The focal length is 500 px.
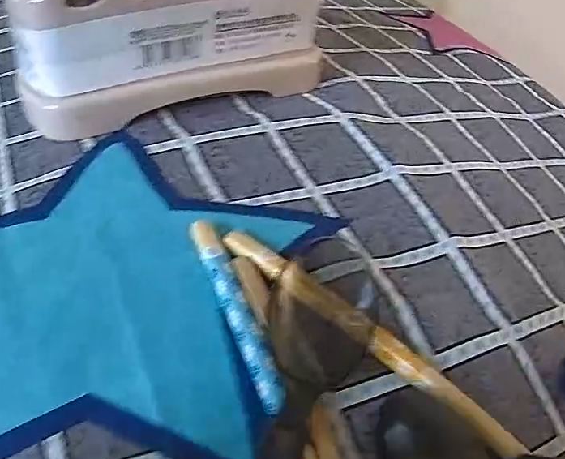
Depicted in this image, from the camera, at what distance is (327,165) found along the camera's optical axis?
0.220 metres

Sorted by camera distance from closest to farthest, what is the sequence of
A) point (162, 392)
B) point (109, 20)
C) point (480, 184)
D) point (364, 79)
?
point (162, 392) < point (109, 20) < point (480, 184) < point (364, 79)

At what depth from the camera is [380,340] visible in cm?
15.3

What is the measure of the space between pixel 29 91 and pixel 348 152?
147 mm

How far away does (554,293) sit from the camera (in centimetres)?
19.1

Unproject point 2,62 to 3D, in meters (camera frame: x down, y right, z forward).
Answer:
(-0.121, -0.167, 0.279)

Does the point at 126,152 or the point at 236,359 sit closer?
the point at 236,359

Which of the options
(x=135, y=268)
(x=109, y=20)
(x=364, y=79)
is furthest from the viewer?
(x=364, y=79)

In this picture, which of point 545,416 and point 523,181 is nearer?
point 545,416

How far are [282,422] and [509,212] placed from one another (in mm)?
159

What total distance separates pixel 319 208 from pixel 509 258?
0.275 feet

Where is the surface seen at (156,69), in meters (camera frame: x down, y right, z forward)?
(-0.075, -0.052, 0.216)

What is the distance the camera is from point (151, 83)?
0.219m

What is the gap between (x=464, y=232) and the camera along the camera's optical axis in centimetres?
20.4

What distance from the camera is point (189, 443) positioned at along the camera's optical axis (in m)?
0.122

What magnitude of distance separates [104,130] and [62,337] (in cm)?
11.3

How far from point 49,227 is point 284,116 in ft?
0.410

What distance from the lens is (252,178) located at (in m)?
0.206

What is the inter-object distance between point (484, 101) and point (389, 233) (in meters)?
0.171

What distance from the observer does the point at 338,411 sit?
13.7 centimetres

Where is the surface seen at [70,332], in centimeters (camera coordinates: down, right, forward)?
(3.0, -6.5, 14.1)

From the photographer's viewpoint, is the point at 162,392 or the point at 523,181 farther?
the point at 523,181

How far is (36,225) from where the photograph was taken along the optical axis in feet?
0.564
